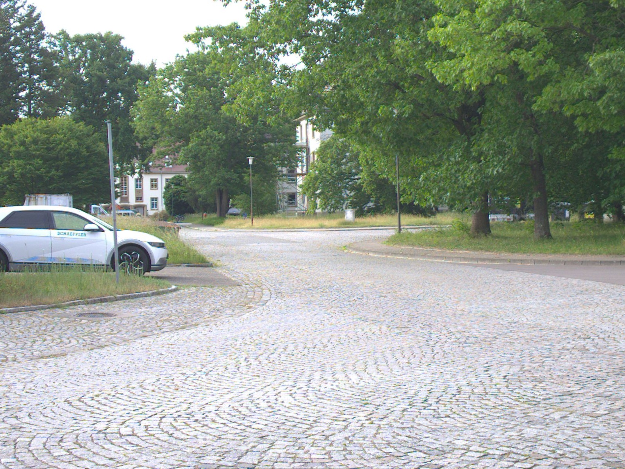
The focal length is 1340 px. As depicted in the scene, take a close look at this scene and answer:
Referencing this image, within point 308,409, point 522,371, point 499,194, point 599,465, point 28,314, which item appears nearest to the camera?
point 599,465

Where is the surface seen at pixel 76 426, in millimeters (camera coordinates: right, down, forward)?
(-1645, 1328, 9308)

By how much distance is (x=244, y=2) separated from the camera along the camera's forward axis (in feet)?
148

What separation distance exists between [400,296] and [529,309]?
398 cm

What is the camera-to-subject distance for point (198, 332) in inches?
710

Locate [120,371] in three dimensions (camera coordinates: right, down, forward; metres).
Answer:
(-1.84, 1.30, 12.82)

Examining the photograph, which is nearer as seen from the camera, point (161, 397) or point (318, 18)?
point (161, 397)

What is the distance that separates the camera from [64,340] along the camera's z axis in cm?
1706

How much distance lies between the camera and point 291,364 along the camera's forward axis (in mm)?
12800

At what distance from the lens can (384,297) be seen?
22.7m

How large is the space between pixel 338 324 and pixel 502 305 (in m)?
3.75

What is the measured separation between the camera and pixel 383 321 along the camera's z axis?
59.2 feet

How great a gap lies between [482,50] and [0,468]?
1077 inches

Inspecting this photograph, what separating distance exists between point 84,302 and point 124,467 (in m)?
14.2

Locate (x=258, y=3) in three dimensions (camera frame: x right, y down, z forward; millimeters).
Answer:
(-1852, -7799, 45518)

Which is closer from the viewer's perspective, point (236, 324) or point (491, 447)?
point (491, 447)

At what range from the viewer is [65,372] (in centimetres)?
1313

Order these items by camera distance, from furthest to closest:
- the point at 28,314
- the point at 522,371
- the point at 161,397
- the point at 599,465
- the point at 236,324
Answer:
the point at 28,314 > the point at 236,324 > the point at 522,371 > the point at 161,397 > the point at 599,465

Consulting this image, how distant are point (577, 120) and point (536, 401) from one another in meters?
34.2

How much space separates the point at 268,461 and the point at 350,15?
3537cm

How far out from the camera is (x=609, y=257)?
113ft

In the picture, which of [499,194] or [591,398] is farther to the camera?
[499,194]

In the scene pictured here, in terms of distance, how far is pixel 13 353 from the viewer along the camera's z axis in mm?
15718
